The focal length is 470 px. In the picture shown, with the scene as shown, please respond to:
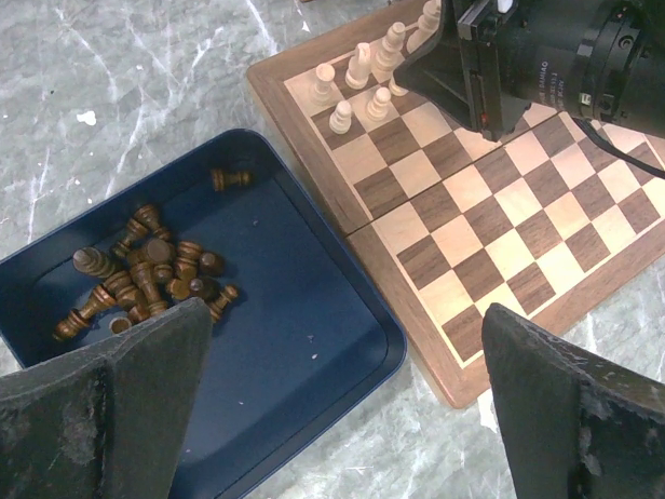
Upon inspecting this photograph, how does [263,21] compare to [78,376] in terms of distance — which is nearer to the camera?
[78,376]

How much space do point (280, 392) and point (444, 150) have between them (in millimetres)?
214

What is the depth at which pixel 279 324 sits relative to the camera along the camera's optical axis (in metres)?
0.333

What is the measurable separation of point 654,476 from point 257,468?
289 millimetres

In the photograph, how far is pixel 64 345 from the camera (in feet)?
1.009

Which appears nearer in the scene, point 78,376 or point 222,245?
point 78,376

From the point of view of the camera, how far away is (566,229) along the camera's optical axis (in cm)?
35.3

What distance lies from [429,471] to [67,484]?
11.76 inches

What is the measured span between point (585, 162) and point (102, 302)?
14.72 inches

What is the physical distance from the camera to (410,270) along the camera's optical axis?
329 millimetres

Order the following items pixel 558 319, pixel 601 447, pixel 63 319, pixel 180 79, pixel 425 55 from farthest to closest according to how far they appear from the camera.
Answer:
pixel 180 79 → pixel 558 319 → pixel 63 319 → pixel 425 55 → pixel 601 447

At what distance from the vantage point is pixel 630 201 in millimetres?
366

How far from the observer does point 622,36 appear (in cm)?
19.6

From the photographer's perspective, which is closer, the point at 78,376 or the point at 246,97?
the point at 78,376

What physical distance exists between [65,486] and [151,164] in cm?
29.7

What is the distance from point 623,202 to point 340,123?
24.0cm

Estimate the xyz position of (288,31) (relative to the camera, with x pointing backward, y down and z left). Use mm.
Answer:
(-381, -177, 35)

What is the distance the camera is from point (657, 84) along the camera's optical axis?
191 millimetres

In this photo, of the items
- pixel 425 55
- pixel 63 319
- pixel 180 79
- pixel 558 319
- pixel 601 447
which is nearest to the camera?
pixel 601 447

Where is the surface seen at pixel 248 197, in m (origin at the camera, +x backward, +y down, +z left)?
(-0.346, -0.038, 0.061)

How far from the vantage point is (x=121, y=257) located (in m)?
0.320

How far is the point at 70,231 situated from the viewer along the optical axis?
28.4 centimetres

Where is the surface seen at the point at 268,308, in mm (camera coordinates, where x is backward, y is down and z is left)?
(-334, 42, 45)
